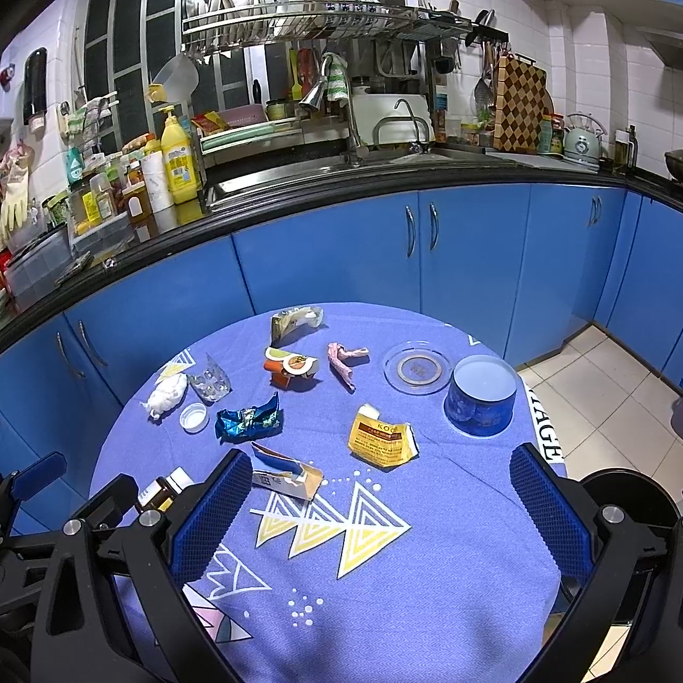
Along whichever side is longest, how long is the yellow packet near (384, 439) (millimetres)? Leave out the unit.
70
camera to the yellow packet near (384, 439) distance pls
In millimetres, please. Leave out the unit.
294
